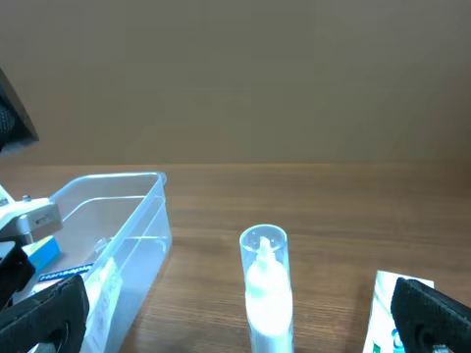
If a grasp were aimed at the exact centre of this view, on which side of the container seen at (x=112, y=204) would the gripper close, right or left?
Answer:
Right.
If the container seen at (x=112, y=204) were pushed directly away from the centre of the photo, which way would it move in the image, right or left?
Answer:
Left.
